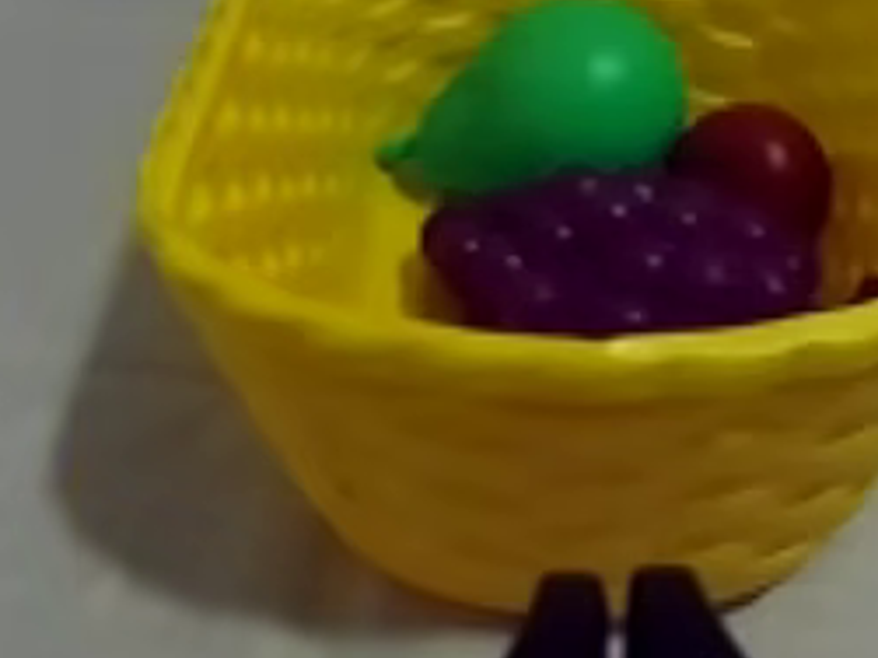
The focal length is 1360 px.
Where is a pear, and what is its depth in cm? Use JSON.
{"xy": [547, 92], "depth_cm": 39.6}
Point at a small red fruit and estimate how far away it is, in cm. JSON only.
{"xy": [757, 155], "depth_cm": 38.4}
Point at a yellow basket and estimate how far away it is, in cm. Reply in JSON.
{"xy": [459, 470], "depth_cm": 26.0}
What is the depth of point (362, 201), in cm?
41.6
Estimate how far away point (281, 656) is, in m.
0.31
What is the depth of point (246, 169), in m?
0.33
